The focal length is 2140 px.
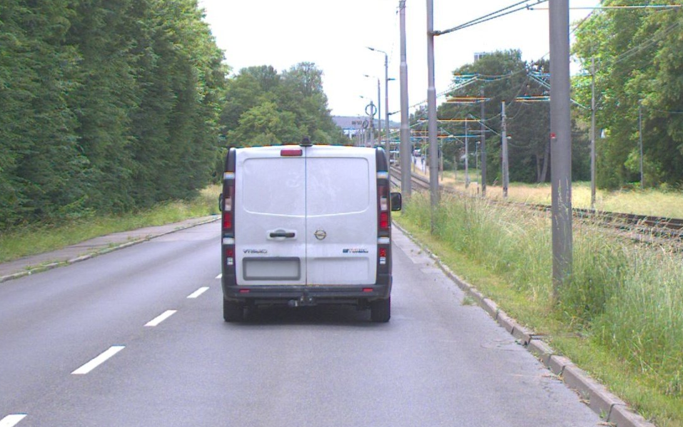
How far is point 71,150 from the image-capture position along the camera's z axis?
71.6 m

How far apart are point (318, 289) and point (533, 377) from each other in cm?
589

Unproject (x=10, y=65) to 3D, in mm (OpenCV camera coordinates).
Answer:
(-8763, -3898, 56976)

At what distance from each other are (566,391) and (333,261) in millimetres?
7043

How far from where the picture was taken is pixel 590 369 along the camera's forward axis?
644 inches

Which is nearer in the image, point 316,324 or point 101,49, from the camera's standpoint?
point 316,324

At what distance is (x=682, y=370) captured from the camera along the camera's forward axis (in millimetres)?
15484

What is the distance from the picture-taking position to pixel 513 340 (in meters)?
20.5

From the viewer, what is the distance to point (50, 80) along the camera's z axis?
205ft

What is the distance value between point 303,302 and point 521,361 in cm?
452

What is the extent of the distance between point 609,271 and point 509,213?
14797 mm

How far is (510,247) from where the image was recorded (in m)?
34.3

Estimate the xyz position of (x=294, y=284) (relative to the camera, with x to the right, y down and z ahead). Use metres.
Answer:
(-0.49, 0.73, 22.13)

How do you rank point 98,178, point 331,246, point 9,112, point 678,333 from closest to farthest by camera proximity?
point 678,333 → point 331,246 → point 9,112 → point 98,178

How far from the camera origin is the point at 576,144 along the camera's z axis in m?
22.8

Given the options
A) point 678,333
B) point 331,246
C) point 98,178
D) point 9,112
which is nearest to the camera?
point 678,333

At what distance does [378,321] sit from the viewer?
75.2 feet

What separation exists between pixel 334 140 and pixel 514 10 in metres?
33.5

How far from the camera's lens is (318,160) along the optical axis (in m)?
22.3

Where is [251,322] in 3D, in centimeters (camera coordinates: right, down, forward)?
(-96, 114, 2276)

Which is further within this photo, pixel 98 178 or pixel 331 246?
pixel 98 178

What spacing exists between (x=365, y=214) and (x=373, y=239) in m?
0.27
